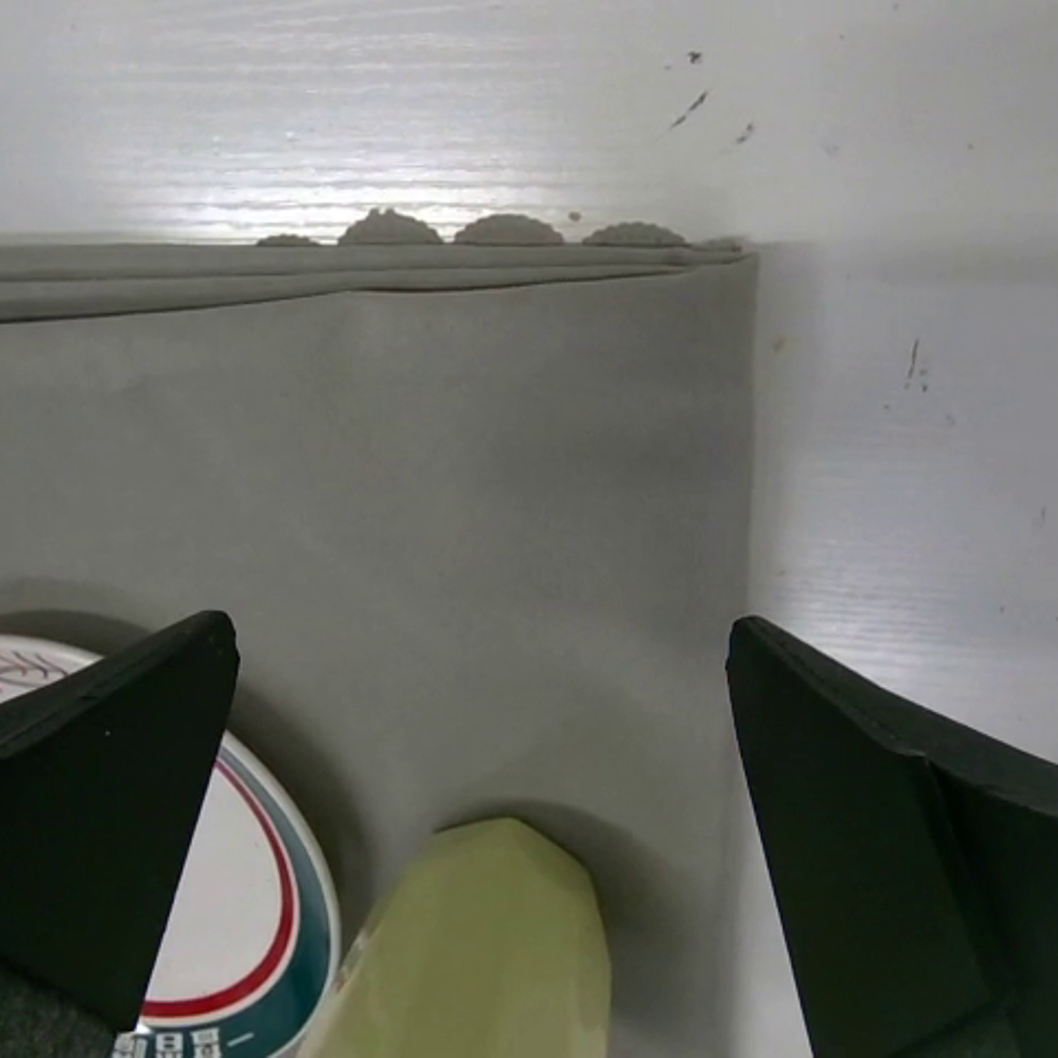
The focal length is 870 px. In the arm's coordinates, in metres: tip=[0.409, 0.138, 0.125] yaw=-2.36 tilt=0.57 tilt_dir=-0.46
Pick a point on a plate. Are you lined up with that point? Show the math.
Plate: pixel (243, 970)
Spot straight below the gripper: (561, 483)
Error right in the image ≈ -0.121 m
Error up in the image ≈ -0.204 m
Image right, in the arm's axes = (cos(yaw), sin(yaw)) = (cos(-2.36), sin(-2.36)) = (-0.710, -0.704)
Image up, in the arm's axes = (-sin(yaw), cos(yaw)) = (0.704, -0.710)
Move = error right · image right + error up · image up = -0.121 · (-0.710, -0.704) + (-0.204) · (0.704, -0.710) = (-0.058, 0.230) m
New position = tip + move = (0.409, 0.138) + (-0.058, 0.230) = (0.351, 0.368) m
Length of the move = √((-0.058)² + 0.230²) = 0.237 m
Lined up (within 0.02 m)? 0.237 ≥ 0.02, so no
